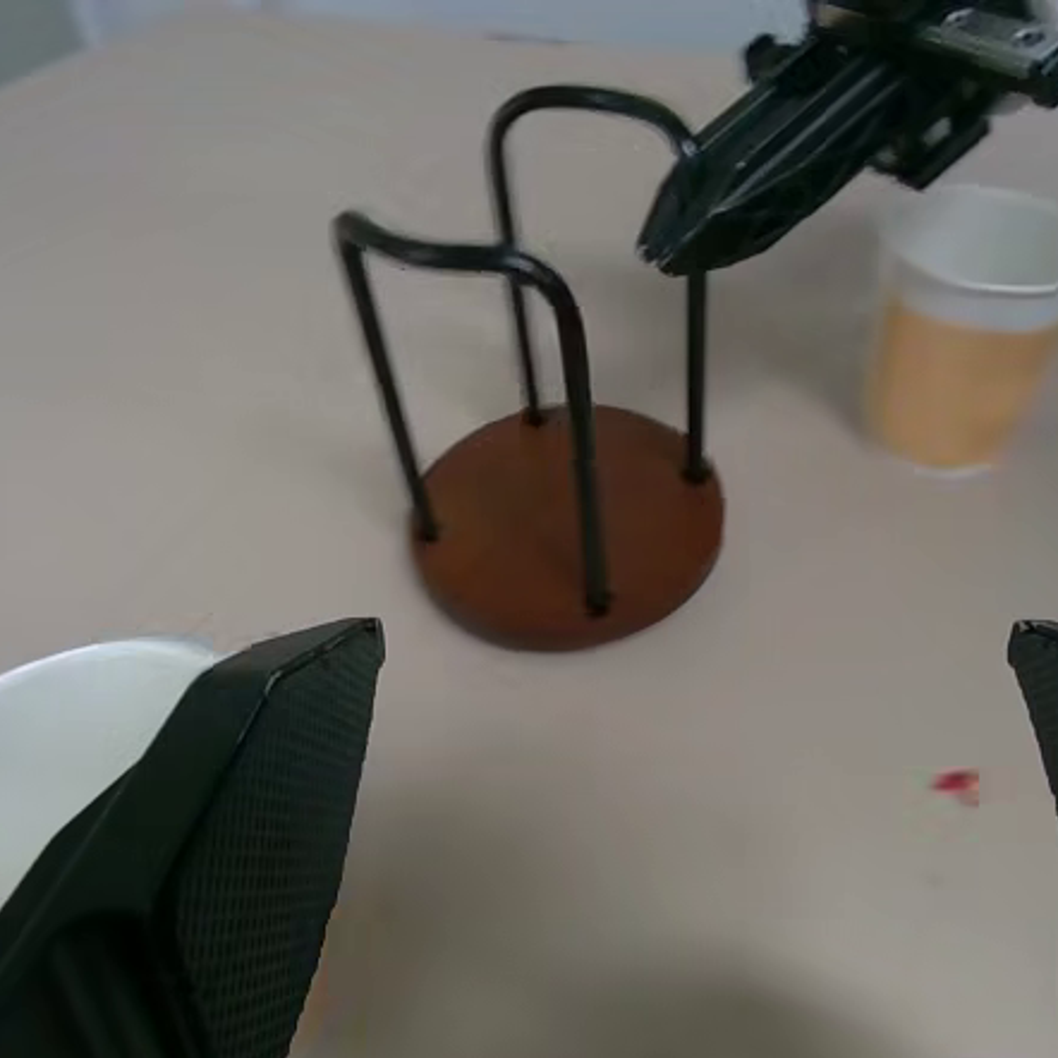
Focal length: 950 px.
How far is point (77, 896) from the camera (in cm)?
5.9
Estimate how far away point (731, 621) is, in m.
0.30
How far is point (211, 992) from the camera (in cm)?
6.4
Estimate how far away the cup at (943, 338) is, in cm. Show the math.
Actual size ≈ 9.8 cm
Edge pixels: (888, 449), (1016, 192)
Size in the image = √((1016 - 888)² + (449 - 192)²) = 287 px
Distance from the camera = focal length · actual size / size in the image = 950 · 9.8 / 287 = 32.4 cm
